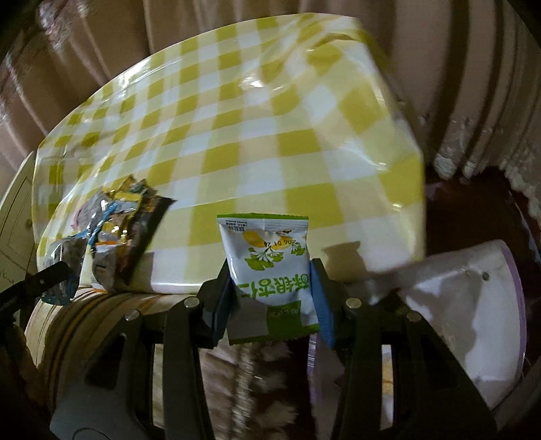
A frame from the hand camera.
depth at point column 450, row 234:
0.78 meters.
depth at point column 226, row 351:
0.14 meters.
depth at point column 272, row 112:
0.33 meters.
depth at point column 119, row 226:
0.22 meters.
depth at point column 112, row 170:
0.36 meters.
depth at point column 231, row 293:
0.10 meters.
